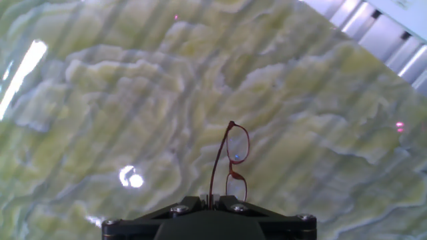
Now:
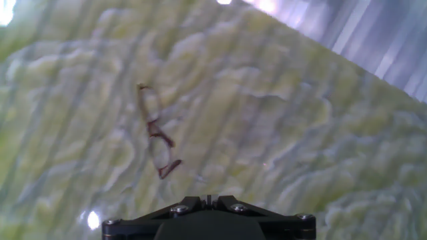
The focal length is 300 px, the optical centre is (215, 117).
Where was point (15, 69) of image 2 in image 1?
[73, 69]
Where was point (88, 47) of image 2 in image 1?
[152, 59]
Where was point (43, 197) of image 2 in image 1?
[80, 201]
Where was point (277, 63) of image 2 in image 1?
[368, 117]
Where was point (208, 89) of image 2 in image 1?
[275, 129]
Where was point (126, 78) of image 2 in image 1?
[186, 100]
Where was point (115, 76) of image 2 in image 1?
[175, 95]
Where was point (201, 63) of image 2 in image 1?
[275, 99]
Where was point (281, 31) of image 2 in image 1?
[385, 80]
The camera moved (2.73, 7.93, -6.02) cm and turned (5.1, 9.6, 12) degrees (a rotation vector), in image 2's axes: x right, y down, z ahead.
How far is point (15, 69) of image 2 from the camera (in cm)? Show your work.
In image 1: (73, 69)
Lens distortion: small
With the camera's turn undone = (73, 69) rotated by (-5.1, -9.6, -12) degrees = (2, 131)
Disparity in y = 131 - 69 = 62 px
Pixels from centre = 131 - 117 = 14 px
Depth = (focal length * move down - pixels from centre * move ahead) / disparity = (300 * 7.93 - 14 * (-6.02)) / 62 = (2379 - (-84.28)) / 62 = 2463.28 / 62 = 39.7 cm
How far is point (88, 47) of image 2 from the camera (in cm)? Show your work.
In image 1: (152, 59)
Lens distortion: small
With the camera's turn undone = (152, 59) rotated by (-5.1, -9.6, -12) degrees = (90, 104)
Disparity in y = 104 - 47 = 57 px
Pixels from centre = 104 - 117 = -13 px
Depth = (focal length * move down - pixels from centre * move ahead) / disparity = (300 * 7.93 - (-13) * (-6.02)) / 57 = (2379 - 78.26) / 57 = 2300.74 / 57 = 40.4 cm
